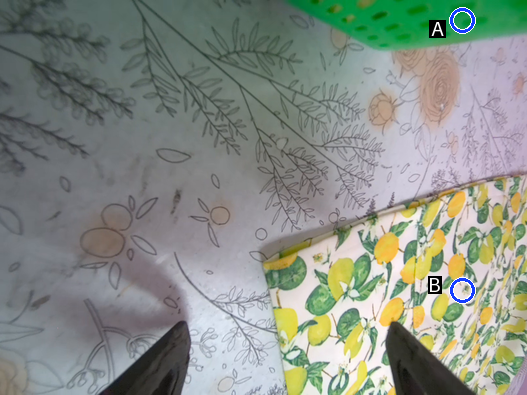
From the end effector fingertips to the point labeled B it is twenty-three centimetres.
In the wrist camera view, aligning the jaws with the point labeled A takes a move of five centimetres to the right and ten centimetres up.
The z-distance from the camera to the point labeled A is seven centimetres.
